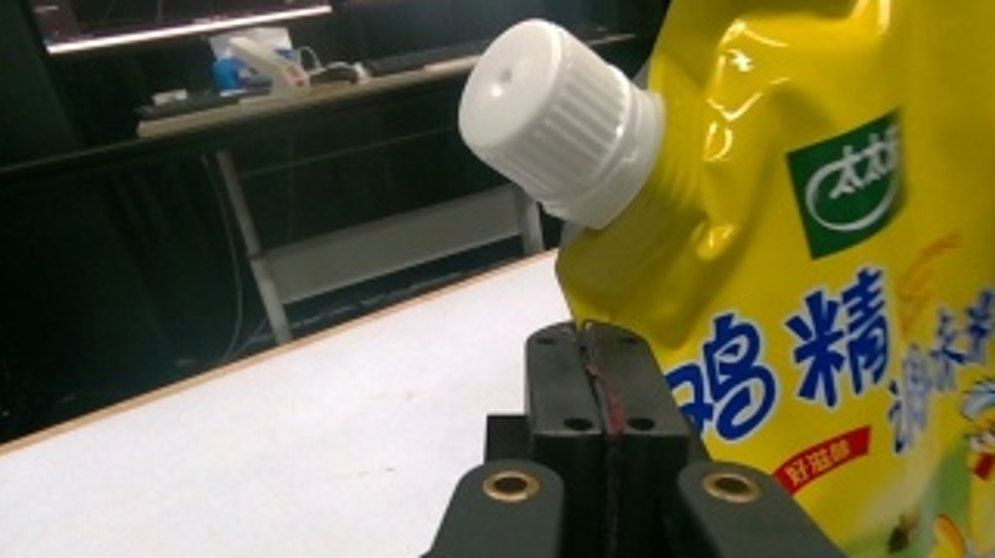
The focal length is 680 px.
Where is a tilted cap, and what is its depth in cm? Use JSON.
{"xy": [562, 119], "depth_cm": 9.5}
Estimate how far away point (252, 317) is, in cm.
172.3
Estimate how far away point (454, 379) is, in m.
0.413
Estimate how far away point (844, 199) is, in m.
0.112
